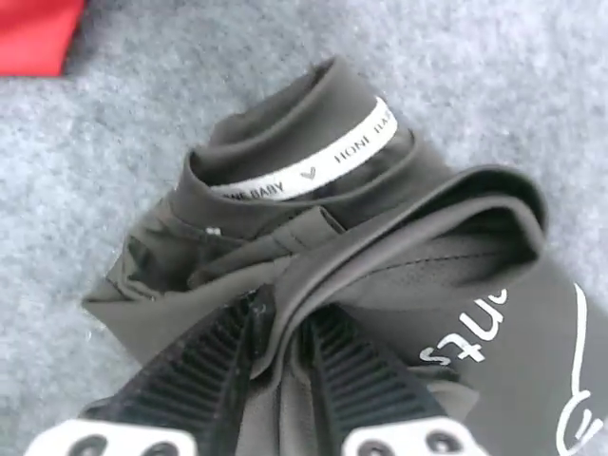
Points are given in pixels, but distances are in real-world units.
direct distance the spot at pixel <554, 160>–the spot at pixel <348, 427>	14.4 cm
the spot at pixel <541, 132> z-depth	16.9 cm
depth of the spot at pixel <348, 427>	8.0 cm
